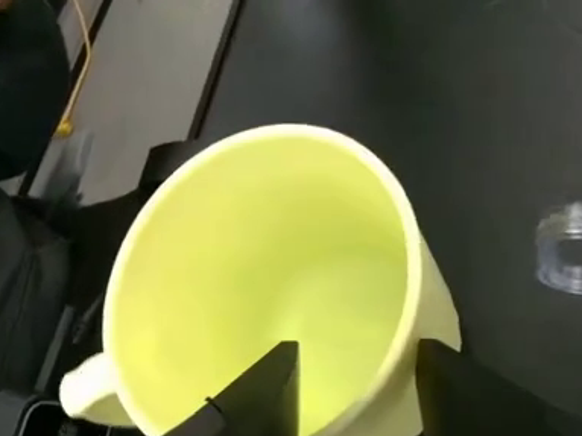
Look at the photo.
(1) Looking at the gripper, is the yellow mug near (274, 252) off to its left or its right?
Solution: left
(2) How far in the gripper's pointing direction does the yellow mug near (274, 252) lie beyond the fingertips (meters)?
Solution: approx. 0.049 m
